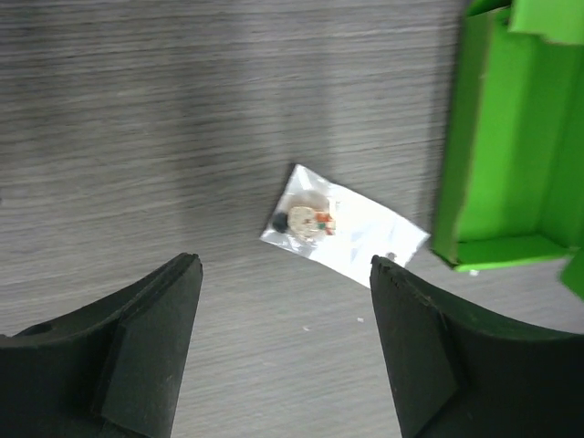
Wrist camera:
Quick one: the plastic packet relative to the gripper fingertips, in metres, axes x right, y down, z forward?
Answer: (0.020, -0.017, 0.043)
